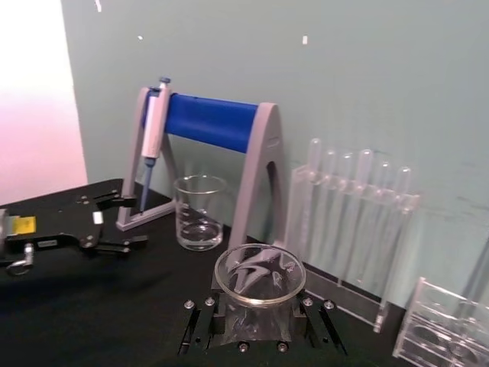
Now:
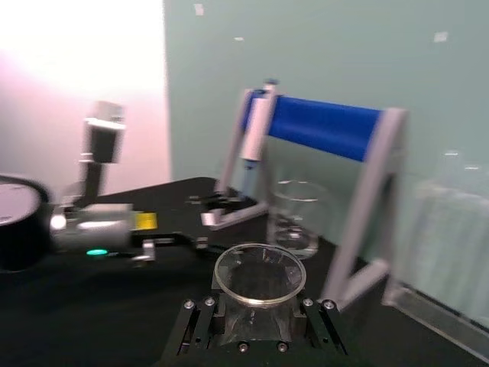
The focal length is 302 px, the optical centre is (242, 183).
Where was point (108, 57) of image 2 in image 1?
out of view
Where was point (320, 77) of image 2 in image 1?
[214, 75]
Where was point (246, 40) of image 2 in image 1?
[144, 39]
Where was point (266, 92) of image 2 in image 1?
[160, 90]
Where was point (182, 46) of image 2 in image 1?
[84, 43]
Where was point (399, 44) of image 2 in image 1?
[275, 46]
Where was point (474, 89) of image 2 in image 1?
[332, 85]
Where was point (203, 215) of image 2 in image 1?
[94, 214]
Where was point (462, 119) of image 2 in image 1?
[327, 112]
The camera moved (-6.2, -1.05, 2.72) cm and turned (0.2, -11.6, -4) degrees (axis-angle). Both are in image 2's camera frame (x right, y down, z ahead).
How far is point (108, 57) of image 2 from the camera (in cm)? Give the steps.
Match in image 1: out of view, so can't triangulate
Estimated depth ≈ 86.2 cm
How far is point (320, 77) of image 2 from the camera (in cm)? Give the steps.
Match in image 1: (214, 75)
Lens distortion: small
Corrected for the turn = (214, 75) rotated by (-0.2, 11.6, 4) degrees = (283, 76)
Shift in x = 283 - 320 = -37 px
Pixels from centre = 283 - 242 = 41 px
Depth = (focal length × move right - pixels from centre × move ahead) / shift = (302 × (-6.2) - 41 × 2.72) / (-37) = (-1872.4 - 111.52) / (-37) = -1983.92 / (-37) = 53.6 cm
